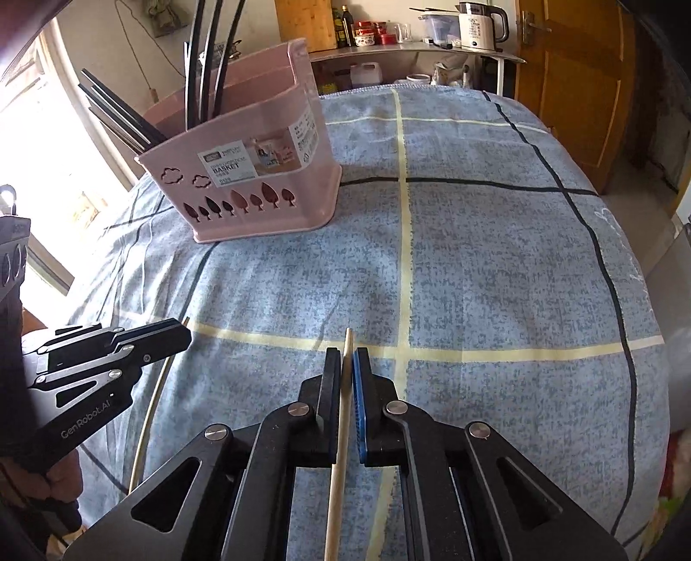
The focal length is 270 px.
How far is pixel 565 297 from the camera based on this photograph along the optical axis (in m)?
0.129

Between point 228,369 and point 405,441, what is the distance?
129 mm

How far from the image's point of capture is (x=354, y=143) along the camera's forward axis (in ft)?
0.883

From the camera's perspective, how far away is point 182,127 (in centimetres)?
16.6

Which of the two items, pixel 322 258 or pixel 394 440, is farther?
pixel 322 258

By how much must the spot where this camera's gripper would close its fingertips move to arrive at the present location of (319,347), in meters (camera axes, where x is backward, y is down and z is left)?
(-0.021, -0.003, 0.015)

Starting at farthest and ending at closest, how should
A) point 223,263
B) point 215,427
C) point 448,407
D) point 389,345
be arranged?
point 223,263, point 389,345, point 448,407, point 215,427

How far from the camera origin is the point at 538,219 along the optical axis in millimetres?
165

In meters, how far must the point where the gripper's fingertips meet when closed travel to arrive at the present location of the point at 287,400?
0.042

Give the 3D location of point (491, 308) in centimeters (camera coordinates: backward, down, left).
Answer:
(-13.9, 1.1, -8.7)

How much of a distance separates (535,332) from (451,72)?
1.455 metres

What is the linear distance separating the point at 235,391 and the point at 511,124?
434 mm

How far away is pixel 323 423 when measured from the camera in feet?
0.245

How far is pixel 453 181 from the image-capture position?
0.206m

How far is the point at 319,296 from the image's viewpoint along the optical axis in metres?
0.170

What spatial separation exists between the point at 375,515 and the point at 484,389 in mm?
86

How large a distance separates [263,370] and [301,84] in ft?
0.611

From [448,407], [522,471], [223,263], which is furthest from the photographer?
[223,263]

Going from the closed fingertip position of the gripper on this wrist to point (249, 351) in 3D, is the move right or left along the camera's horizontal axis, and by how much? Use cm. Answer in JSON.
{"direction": "left", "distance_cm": 6.1}

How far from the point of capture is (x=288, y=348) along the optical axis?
15.5 centimetres

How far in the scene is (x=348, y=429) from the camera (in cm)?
11.9

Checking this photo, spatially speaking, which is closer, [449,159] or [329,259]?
[329,259]

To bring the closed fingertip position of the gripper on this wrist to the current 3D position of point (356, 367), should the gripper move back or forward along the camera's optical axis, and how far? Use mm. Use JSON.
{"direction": "back", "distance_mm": 22}

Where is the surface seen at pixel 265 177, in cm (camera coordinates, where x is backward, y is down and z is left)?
(-17.2, -8.0, 5.6)

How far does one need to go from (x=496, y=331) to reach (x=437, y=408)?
0.055 metres

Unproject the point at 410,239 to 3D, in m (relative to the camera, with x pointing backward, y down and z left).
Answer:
(-0.177, -0.034, -0.046)

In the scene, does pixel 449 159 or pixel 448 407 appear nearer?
pixel 448 407
